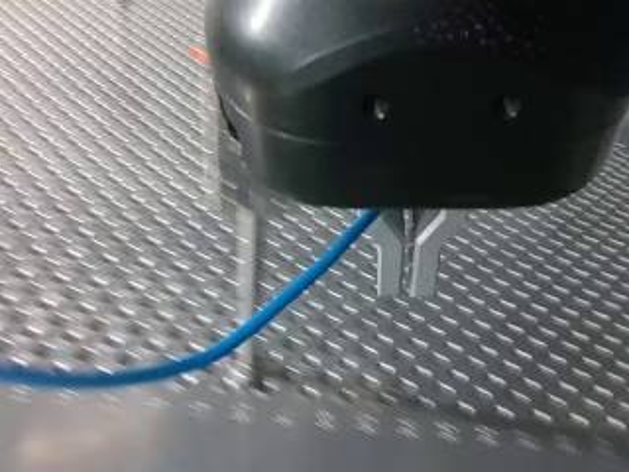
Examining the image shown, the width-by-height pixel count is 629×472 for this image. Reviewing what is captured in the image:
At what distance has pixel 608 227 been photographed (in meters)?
0.445

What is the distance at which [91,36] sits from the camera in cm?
60.1

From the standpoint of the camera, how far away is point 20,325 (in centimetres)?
31.5

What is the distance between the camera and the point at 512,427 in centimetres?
29.2

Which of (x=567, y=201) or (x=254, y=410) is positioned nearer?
(x=254, y=410)

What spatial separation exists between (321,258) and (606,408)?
0.182 metres

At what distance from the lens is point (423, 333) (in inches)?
13.26

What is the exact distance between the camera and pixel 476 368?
0.321 metres

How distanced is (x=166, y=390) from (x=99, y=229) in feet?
0.434

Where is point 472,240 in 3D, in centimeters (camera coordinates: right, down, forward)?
(11.1, 0.3, 41.2)

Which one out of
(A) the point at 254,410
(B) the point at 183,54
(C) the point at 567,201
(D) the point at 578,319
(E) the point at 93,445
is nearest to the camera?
(E) the point at 93,445

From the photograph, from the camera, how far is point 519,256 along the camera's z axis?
1.321 ft

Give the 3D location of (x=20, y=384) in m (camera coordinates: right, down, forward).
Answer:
(-0.136, 0.069, 0.288)

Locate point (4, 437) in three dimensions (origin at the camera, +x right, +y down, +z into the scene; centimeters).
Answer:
(-13.3, 8.7, 26.6)

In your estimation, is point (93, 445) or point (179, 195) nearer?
point (93, 445)

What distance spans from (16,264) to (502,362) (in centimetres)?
27.7

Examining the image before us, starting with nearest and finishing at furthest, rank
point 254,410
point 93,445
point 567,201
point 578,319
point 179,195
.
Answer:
point 93,445
point 254,410
point 578,319
point 179,195
point 567,201

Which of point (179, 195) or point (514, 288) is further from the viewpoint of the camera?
point (179, 195)

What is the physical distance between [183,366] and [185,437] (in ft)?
0.128

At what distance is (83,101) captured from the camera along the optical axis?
0.502 metres

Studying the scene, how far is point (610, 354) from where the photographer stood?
0.338 meters

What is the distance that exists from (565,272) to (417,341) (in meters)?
0.133

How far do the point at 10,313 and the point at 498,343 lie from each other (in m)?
0.265
